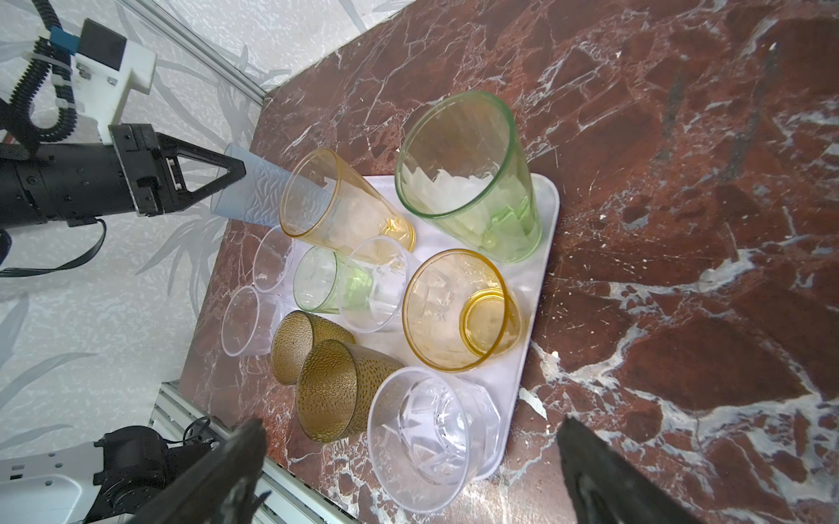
- Ignoring left-right and up-down, how far ahead of the fingers along the gripper's pointing direction is the tray at (x=496, y=374) in cm? Leave out the unit.
= 13.6
- On which side, left or right, of the fingers is the tray at (x=496, y=374)?
= right
